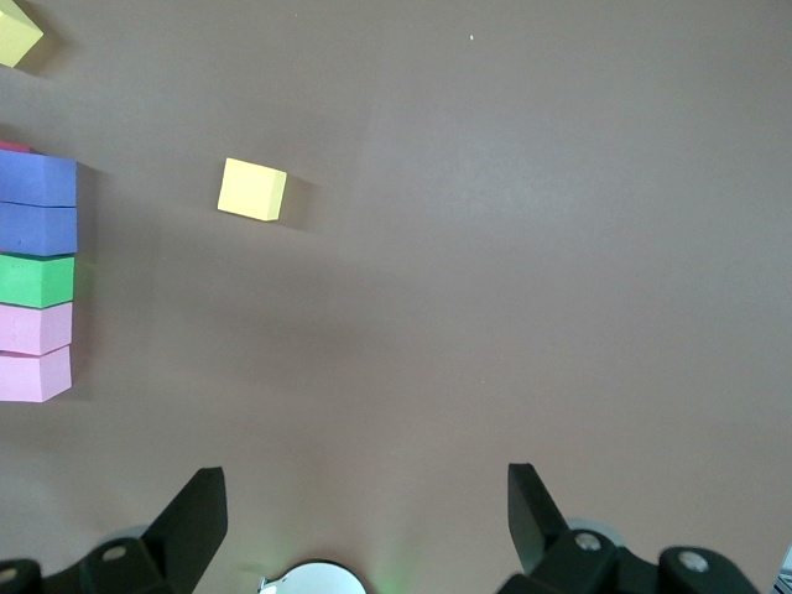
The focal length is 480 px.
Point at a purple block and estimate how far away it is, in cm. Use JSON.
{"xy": [31, 331], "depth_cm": 60.1}
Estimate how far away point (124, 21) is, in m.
0.591
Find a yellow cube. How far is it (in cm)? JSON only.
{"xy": [251, 192], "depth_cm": 57.1}
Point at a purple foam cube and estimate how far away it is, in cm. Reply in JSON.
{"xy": [31, 378], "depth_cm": 61.1}
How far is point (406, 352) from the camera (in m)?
0.670
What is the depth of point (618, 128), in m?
0.616
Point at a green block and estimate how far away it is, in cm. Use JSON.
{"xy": [34, 281], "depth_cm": 58.9}
